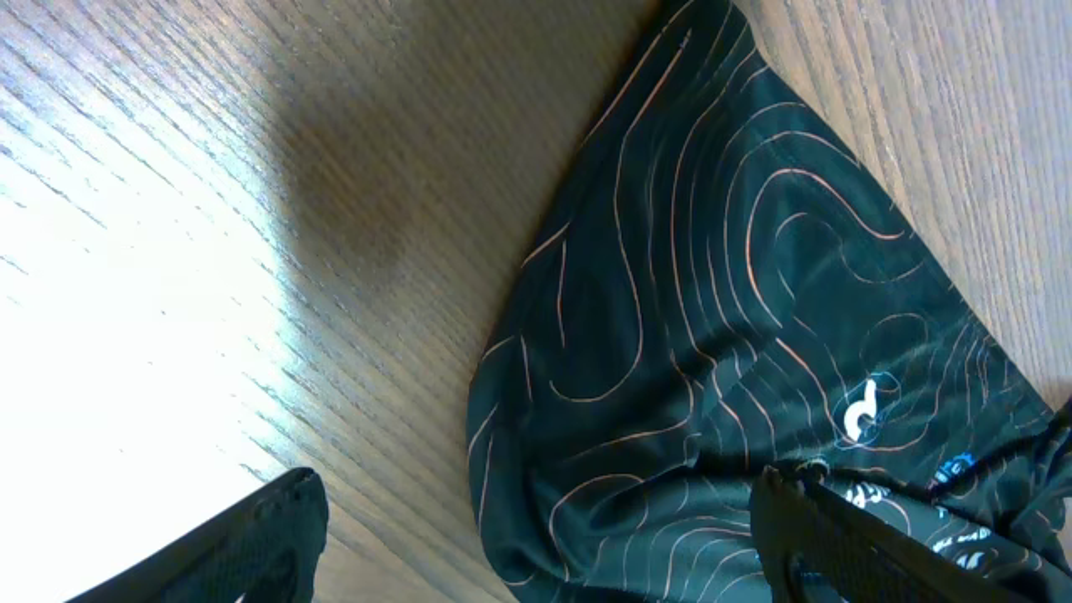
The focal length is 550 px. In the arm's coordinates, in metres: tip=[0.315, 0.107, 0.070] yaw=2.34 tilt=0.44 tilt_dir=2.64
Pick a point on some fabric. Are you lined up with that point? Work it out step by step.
Fabric: pixel (739, 334)
Spot straight below the gripper: (425, 331)
Gap right in the image ≈ 0.122 m
Gap up in the image ≈ -0.018 m
Image right, in the arm's axes = (cos(yaw), sin(yaw)) = (cos(2.34), sin(2.34)) = (-0.696, 0.718)
Image up, in the arm's axes = (-sin(yaw), cos(yaw)) = (-0.718, -0.696)
Move = gap right × image right + gap up × image up = 0.122 × (-0.696, 0.718) + (-0.018) × (-0.718, -0.696) = (-0.072, 0.100) m
New position = tip + move = (0.315, 0.107) + (-0.072, 0.100) = (0.243, 0.207) m
Distance to move = √((-0.072)² + 0.100²) = 0.123 m
Lined up (within 0.02 m)? 0.123 ≥ 0.02, so no
